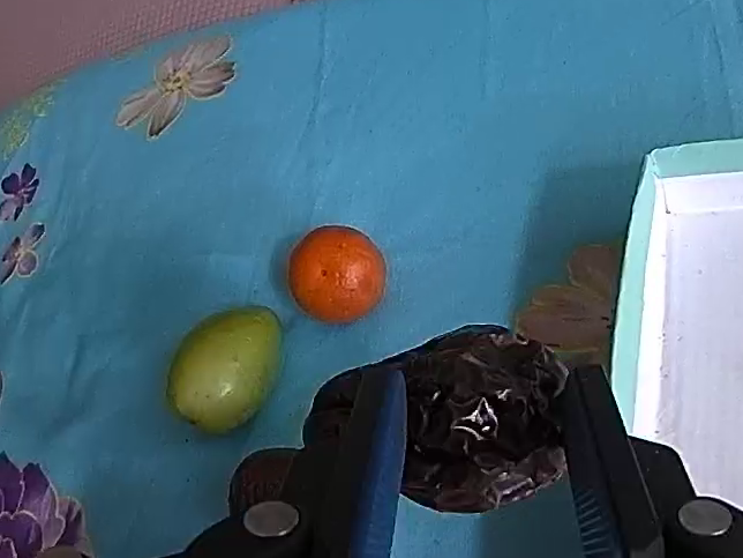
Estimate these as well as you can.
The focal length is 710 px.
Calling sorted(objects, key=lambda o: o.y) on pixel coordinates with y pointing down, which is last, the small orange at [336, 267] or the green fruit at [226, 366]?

The green fruit.

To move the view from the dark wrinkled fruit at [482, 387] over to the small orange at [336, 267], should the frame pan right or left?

Left.

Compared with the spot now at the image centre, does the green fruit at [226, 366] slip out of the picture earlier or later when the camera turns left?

Later.

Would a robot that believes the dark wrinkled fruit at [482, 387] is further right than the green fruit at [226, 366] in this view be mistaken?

No.

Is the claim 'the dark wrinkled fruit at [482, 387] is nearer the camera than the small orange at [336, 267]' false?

No.

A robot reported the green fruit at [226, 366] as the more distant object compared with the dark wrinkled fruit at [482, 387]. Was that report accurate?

Yes.

